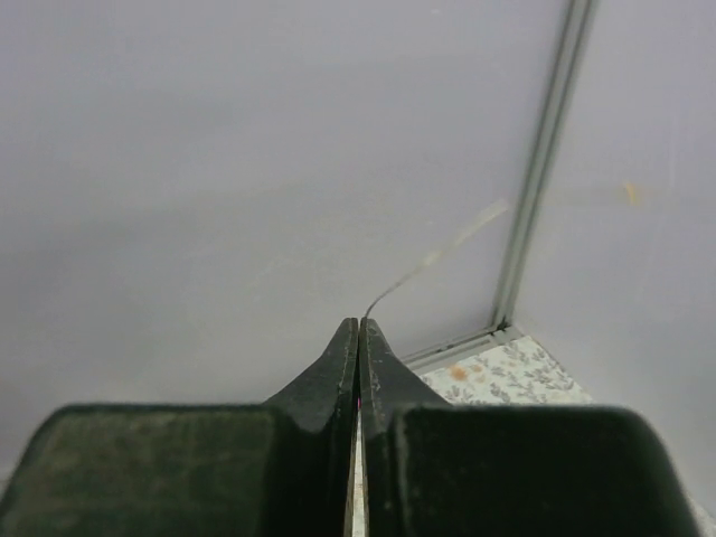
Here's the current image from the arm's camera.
need distance the spot at pixel (278,367) to the spot at pixel (297,105)
Give it in meters.
0.450
how far the spot at pixel (566,253) from the spot at pixel (7,328)
Give it in meters.
0.823
Is it the spot at pixel (336,396) or the spot at pixel (566,253) that's farther from the camera?
spot at pixel (566,253)
Determine the distance from the spot at pixel (184,33) to the spot at pixel (336,396). Give it in meters.
0.480
Give me the depth of the spot at pixel (7,328). Give it in meters.
0.541
Is it the case that the spot at pixel (184,33) lies farther from the camera than the spot at pixel (12,332)? Yes or no?
no
